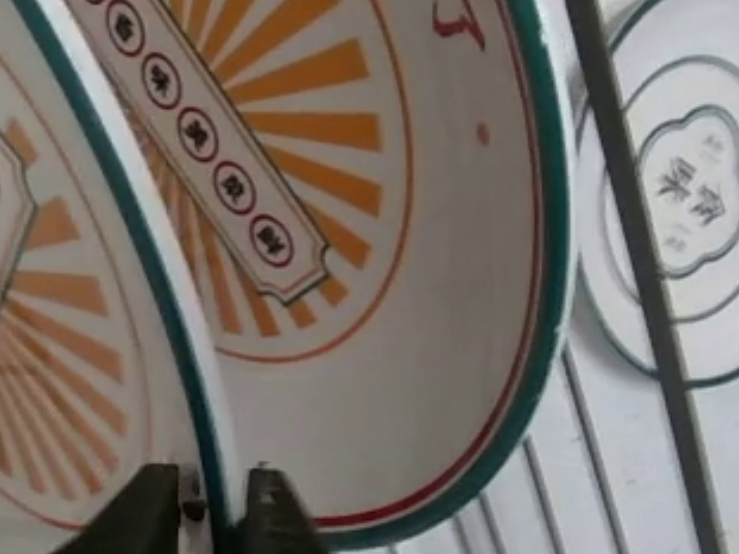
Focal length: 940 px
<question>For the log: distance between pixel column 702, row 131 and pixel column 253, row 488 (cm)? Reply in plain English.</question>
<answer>Pixel column 702, row 131 and pixel column 253, row 488 sit about 38.0cm from each other.</answer>
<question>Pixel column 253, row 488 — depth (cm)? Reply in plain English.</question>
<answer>From the lens, pixel column 253, row 488 is about 12.8cm away.</answer>
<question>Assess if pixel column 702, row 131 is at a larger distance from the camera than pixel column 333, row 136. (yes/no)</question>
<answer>yes</answer>
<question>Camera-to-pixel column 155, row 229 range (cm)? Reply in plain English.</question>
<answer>The photo places pixel column 155, row 229 at a depth of 11.5cm.</answer>
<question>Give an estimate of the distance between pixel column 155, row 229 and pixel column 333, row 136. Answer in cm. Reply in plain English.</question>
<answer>As the crow flies, pixel column 155, row 229 to pixel column 333, row 136 is 8.0cm.</answer>
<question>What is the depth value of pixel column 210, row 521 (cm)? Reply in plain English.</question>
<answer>The distance from the camera to pixel column 210, row 521 is 13.0cm.</answer>
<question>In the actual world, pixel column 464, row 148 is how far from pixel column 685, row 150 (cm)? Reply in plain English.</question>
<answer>Taking depth into account, pixel column 464, row 148 and pixel column 685, row 150 are 30.4cm apart.</answer>
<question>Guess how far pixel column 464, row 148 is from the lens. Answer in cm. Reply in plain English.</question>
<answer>Pixel column 464, row 148 sits 17.7cm from the camera.</answer>
